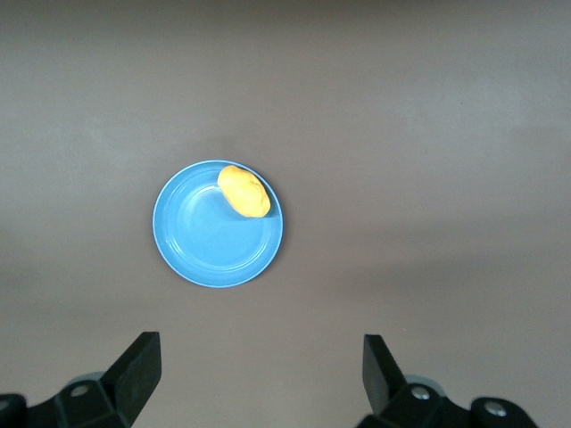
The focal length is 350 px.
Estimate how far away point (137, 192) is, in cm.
54.1
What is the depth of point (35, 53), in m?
0.513
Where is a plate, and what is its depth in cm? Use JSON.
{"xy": [219, 249], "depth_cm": 54.8}
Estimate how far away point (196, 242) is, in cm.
54.5
